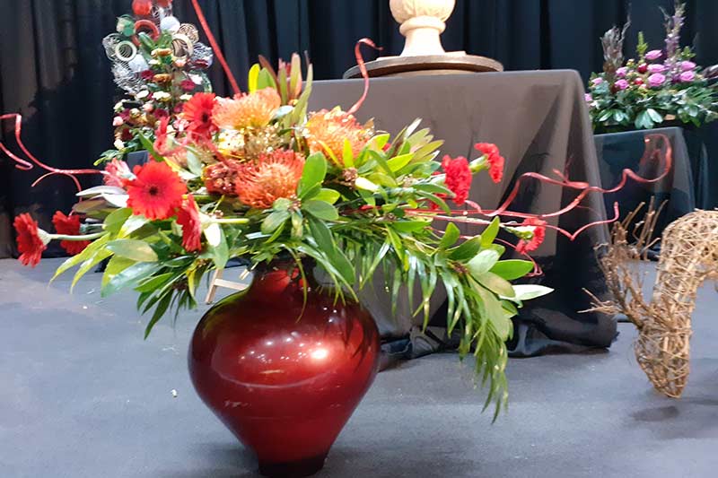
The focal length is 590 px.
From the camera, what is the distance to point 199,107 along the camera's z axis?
0.50 metres

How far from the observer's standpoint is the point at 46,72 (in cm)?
319

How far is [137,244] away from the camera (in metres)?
0.48

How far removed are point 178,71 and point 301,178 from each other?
2.11 m

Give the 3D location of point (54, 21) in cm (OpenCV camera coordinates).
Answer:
(-165, -118, 318)

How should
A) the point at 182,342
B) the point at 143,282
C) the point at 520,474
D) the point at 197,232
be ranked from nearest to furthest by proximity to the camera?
the point at 197,232, the point at 143,282, the point at 520,474, the point at 182,342

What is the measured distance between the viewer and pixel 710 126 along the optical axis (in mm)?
3033

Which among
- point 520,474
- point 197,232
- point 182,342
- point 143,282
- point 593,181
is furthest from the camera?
point 182,342

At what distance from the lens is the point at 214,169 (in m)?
0.51

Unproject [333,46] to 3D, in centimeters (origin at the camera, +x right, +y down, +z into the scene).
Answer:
(-15, -110, 336)

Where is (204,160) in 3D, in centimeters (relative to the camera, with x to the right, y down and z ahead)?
(-14, -7, 53)

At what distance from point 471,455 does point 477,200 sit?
0.53 meters

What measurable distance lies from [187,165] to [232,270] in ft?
6.44

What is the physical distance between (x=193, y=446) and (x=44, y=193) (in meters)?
2.96

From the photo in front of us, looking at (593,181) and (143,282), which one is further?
(593,181)

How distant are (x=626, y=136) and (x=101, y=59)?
2.70 m

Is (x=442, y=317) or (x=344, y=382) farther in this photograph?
(x=442, y=317)

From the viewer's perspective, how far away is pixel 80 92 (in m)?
3.27

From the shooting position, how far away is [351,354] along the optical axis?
0.58 m

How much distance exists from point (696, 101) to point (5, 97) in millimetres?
3365

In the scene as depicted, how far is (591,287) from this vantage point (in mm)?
1118

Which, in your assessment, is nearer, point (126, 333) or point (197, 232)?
point (197, 232)

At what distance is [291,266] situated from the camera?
1.95 feet
